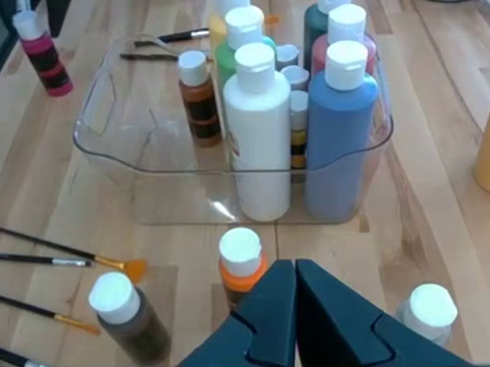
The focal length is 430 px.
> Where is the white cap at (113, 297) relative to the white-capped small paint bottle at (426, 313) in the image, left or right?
Left.
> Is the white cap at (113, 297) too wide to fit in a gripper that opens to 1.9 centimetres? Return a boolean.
True
